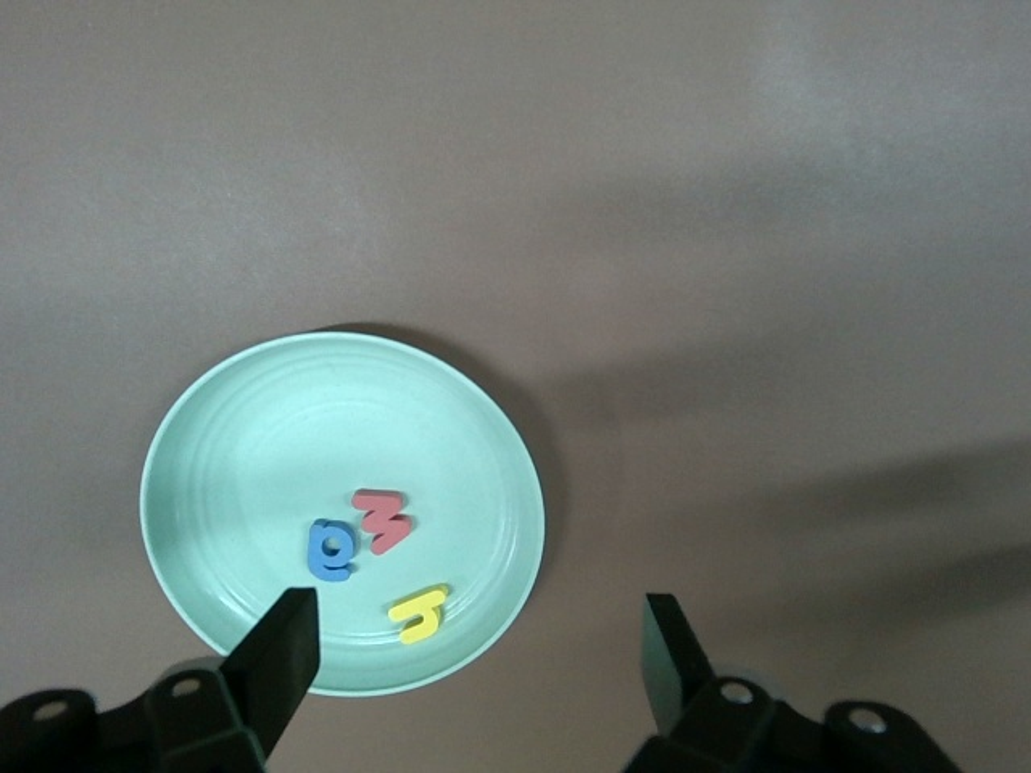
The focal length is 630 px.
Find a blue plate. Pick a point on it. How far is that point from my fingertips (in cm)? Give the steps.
Where the fingertips would meet: at (481, 629), depth ≈ 16.4 cm
Blue plate: at (310, 419), depth ≈ 31.8 cm
Ahead = object depth - fingertip depth = 31.8 - 16.4 = 15.4 cm
Right of the fingertips ≈ -9.7 cm
Down from the fingertips ≈ -4.9 cm
Total distance = √(ahead² + right² + down²) = √(15.4² + (-9.7)² + (-4.9)²) = 18.8 cm
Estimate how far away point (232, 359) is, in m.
0.283
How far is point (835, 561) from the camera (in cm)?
36.3
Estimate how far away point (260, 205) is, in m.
0.294
